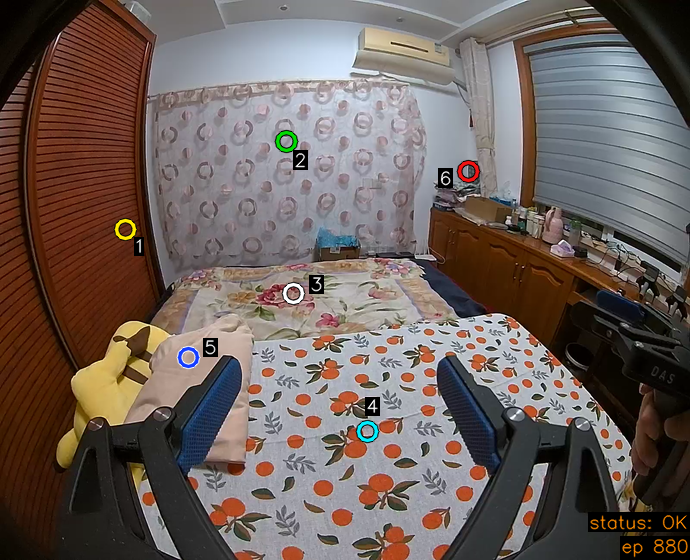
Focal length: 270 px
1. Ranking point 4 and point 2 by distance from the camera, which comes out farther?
point 2
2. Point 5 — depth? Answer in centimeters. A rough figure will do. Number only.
32
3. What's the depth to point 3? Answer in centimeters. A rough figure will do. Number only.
122
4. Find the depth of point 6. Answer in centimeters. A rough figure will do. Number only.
213
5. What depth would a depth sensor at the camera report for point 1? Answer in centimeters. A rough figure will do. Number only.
84
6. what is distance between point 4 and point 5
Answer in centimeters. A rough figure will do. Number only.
26
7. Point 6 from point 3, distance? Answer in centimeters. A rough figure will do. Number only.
205
